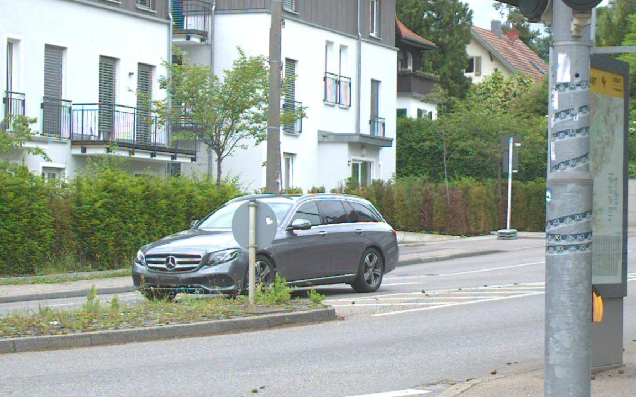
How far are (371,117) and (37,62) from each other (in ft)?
70.0

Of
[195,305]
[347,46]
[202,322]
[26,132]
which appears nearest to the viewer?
[202,322]

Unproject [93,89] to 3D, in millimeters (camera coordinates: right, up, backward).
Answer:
(-5838, 2823, -49130)

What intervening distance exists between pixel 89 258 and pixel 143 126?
16379 mm

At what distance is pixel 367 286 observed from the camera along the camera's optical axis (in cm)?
2962

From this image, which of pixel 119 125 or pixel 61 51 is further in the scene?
pixel 119 125

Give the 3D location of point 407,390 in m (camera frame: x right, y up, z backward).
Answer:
(0.71, -1.51, -15.01)

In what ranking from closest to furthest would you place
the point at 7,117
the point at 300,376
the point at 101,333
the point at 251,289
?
the point at 300,376
the point at 101,333
the point at 251,289
the point at 7,117

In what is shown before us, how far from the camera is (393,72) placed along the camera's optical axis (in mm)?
67978

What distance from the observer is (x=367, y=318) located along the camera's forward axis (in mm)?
22845

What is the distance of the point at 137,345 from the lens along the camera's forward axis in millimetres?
18708

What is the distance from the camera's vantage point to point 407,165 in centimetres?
6956

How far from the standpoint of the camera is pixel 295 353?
714 inches

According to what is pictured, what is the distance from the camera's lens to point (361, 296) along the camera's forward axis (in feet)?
89.3

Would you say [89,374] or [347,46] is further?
[347,46]

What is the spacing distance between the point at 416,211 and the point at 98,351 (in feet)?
130

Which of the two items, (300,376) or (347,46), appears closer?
(300,376)

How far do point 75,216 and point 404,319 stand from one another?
13607 mm

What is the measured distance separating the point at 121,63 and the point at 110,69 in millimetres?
1007

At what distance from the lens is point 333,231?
87.7 ft

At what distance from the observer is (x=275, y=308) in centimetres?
2192

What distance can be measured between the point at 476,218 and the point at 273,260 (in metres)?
32.0

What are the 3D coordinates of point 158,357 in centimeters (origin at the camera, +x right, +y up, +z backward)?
(-147, -146, -1743)
